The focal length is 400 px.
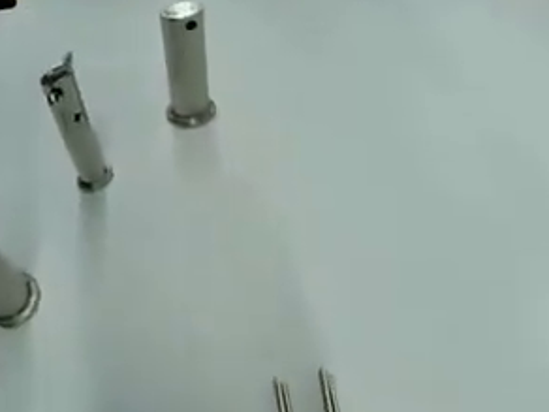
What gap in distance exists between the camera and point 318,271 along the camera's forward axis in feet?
0.512

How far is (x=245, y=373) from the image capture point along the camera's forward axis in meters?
0.129

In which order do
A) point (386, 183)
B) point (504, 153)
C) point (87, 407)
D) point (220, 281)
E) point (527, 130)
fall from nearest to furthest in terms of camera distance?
1. point (87, 407)
2. point (220, 281)
3. point (386, 183)
4. point (504, 153)
5. point (527, 130)

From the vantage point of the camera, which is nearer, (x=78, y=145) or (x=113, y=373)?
(x=113, y=373)

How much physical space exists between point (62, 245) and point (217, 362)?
88 mm

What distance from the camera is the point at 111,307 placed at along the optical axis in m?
0.141

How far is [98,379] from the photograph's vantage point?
12.3 centimetres

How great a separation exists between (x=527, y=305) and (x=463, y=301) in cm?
3.7

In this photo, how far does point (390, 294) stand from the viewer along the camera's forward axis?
0.499 ft

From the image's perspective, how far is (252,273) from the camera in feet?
0.504

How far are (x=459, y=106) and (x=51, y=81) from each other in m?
0.233

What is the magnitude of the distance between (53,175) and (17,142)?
0.049 meters

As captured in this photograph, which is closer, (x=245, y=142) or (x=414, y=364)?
(x=414, y=364)

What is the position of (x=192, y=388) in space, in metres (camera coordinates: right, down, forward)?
(-0.029, 0.062, 0.124)

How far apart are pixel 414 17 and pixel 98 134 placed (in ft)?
0.959

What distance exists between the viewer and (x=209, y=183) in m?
0.181

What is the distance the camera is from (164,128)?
20.4 centimetres

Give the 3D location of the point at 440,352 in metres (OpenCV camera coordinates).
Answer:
(0.066, 0.054, 0.138)

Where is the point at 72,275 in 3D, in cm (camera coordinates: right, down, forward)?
(-8.4, 2.5, 14.8)

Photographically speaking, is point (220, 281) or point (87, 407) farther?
point (220, 281)

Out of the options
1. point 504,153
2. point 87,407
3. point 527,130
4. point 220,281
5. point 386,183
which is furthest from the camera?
point 527,130

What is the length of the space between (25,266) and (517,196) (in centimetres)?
25.3

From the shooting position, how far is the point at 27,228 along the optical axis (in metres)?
0.162
